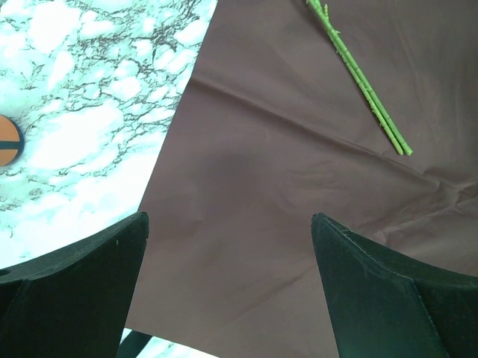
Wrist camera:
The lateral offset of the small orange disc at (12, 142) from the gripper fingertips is 22 cm to the left.
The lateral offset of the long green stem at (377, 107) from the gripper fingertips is 16 cm to the right.
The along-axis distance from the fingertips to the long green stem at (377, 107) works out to 20 cm.
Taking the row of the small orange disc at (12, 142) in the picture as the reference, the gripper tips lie below it.
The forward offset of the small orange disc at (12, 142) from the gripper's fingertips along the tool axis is 14 cm.
